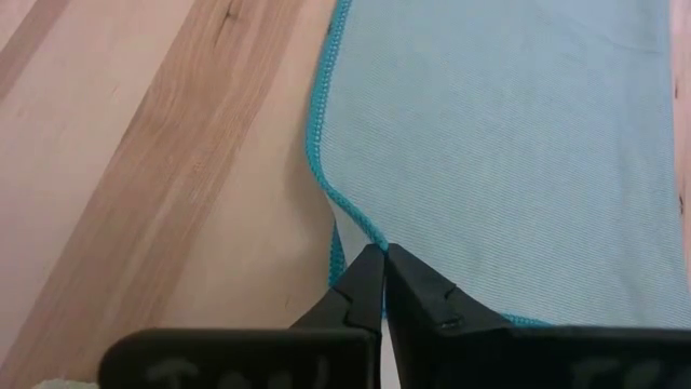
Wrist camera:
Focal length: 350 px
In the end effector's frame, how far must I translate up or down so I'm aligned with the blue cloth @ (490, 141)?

Up: 0.9 inches.

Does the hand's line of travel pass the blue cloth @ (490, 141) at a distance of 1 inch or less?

No.

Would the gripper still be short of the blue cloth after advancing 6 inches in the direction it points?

No.

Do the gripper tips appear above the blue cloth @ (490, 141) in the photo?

No.

